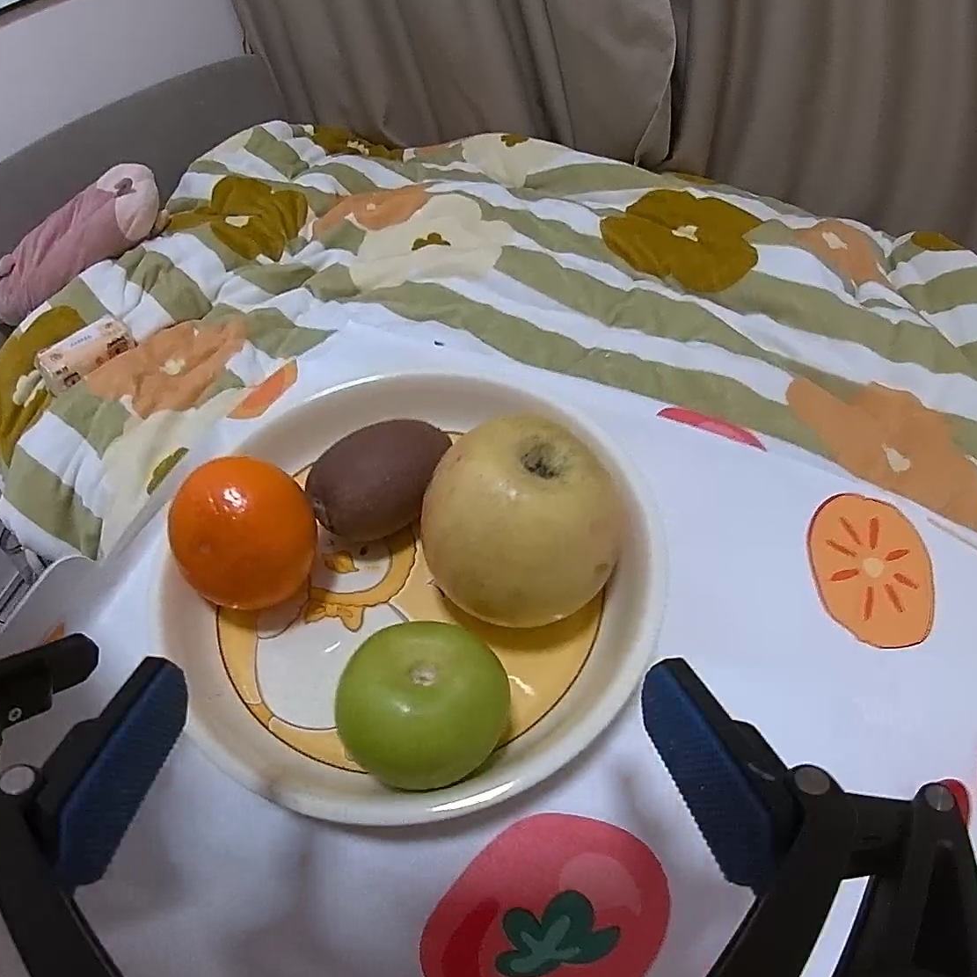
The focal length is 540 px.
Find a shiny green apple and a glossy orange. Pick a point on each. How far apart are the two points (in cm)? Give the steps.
Shiny green apple: at (423, 705), depth ≈ 13.9 cm
Glossy orange: at (243, 532), depth ≈ 18.6 cm
Difference across the image ≈ 7.7 cm
Depth difference = 18.6 - 13.9 = 4.7 cm
Total distance = √(difference across the image² + depth difference²) = √(7.7² + 4.7²) = 9.0 cm
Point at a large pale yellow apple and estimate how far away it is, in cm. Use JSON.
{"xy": [520, 521], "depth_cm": 15.8}
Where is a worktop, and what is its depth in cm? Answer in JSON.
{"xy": [744, 543], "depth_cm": 20.2}
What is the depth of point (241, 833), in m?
0.166
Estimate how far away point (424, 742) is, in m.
0.138
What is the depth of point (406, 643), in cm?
14.9
